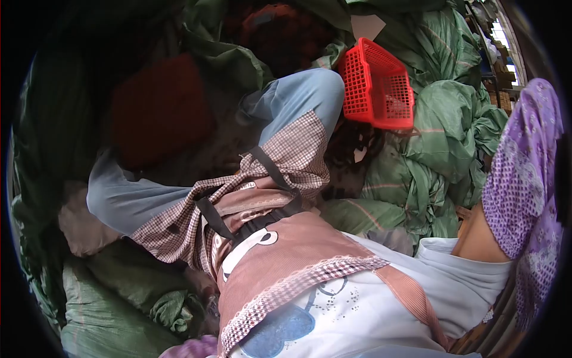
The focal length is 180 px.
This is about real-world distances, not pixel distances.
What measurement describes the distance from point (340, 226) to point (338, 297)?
26.78 inches

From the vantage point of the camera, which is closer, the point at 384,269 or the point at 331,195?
the point at 384,269

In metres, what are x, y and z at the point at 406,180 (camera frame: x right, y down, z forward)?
(0.647, 0.003, 0.866)

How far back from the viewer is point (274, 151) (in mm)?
390

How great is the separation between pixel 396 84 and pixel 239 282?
1.181 meters

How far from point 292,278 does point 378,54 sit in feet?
3.142

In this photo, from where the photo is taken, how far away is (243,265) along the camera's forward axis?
0.684 ft

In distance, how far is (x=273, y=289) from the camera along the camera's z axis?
14.3cm

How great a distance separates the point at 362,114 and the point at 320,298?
0.615m

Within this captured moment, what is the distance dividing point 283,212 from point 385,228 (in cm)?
64.3

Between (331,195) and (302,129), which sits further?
(331,195)

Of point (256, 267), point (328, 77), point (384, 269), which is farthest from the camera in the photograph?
point (328, 77)

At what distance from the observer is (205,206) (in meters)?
0.281

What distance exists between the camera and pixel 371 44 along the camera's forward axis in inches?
21.63

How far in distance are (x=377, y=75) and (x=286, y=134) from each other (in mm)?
787

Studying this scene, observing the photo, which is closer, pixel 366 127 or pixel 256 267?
pixel 256 267

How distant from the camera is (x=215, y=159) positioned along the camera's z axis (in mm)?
692

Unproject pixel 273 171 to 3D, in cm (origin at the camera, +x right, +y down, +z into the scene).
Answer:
(-3.1, -1.7, 36.2)

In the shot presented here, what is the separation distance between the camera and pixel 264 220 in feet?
1.014

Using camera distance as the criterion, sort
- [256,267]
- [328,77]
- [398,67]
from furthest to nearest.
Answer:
1. [398,67]
2. [328,77]
3. [256,267]

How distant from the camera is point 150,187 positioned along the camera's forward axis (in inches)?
12.99

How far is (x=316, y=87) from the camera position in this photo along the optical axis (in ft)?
1.166

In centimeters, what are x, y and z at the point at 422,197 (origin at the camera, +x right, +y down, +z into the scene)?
(75.7, 9.5, 84.1)
